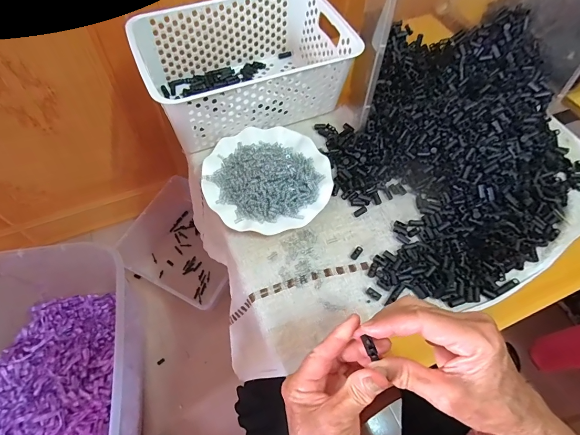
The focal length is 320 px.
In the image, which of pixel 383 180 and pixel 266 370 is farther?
pixel 383 180

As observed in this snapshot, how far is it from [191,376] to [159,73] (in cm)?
69.0

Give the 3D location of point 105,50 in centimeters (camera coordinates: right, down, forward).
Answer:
(-33.4, -30.1, 58.3)

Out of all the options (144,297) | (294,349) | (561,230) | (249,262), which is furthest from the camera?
(144,297)

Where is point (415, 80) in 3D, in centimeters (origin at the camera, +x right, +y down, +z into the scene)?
(19.5, -21.3, 54.9)

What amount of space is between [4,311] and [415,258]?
104.3 cm

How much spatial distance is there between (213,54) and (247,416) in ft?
1.95

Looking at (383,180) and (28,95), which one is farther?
(28,95)

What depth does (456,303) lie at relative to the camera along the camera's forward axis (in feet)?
1.35

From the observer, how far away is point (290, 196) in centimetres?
45.1

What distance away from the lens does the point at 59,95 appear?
600 mm

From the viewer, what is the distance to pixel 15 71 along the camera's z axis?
0.54 m

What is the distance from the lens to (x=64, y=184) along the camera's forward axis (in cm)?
74.9

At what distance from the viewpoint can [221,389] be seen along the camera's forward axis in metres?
0.78

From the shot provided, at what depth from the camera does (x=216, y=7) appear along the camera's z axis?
533 mm

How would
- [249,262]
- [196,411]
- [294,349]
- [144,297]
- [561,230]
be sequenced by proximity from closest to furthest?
[294,349] < [249,262] < [561,230] < [196,411] < [144,297]

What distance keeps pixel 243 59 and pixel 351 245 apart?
0.40m

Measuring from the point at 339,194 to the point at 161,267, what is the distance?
0.64 metres

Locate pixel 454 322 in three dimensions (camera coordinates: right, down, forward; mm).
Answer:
(122, 80, 250)

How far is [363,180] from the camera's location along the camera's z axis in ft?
1.63

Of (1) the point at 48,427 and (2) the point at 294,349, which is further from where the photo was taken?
(1) the point at 48,427

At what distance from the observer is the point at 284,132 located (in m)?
0.52

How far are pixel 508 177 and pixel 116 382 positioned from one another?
704 mm
